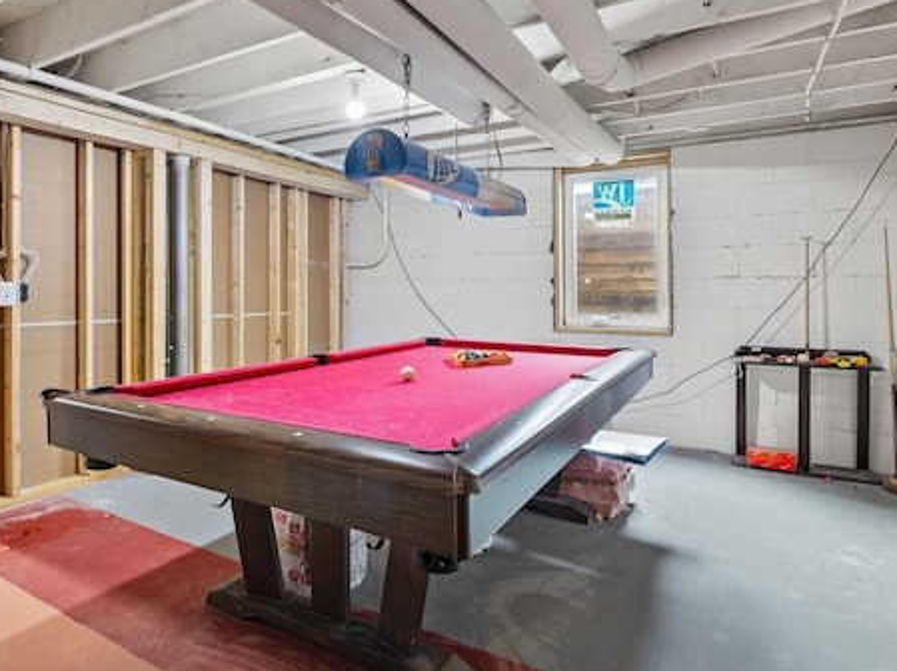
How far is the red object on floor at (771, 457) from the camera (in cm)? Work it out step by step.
Opposite edges: (745, 456), (797, 462)
Real span ≈ 35.6 cm
Span in the image = √((797 - 745)² + (462 - 456)²) = 52 px
Focal length ≈ 590 px
Distance = focal length · real span / span in the image = 590 · 35.6 / 52 = 403.9 cm
